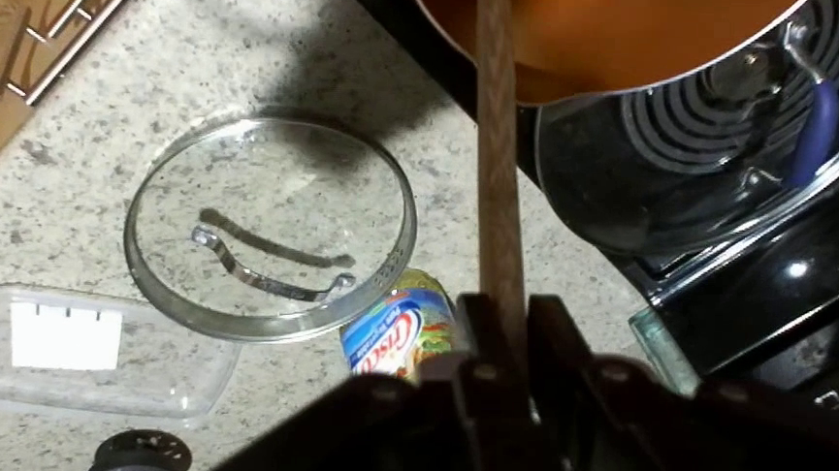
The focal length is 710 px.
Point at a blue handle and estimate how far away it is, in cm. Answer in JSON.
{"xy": [814, 144], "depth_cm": 43.9}
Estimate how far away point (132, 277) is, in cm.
58.6
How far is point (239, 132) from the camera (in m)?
0.508
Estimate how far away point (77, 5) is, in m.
0.632
